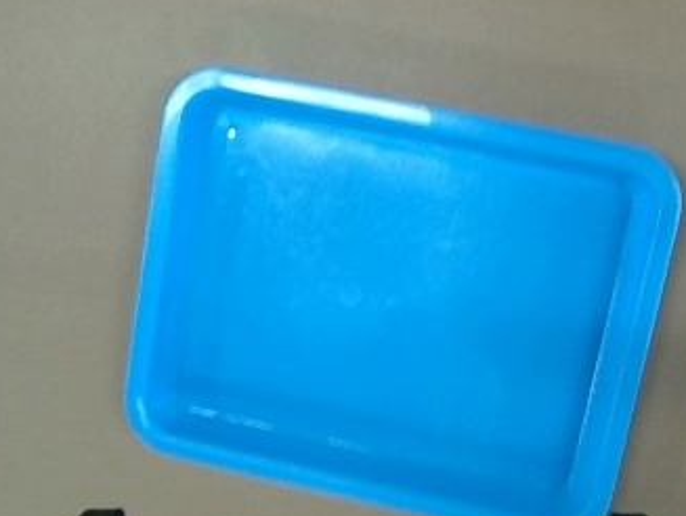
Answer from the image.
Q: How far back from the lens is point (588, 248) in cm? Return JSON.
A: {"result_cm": 52.0}
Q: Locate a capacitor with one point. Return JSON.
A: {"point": null}
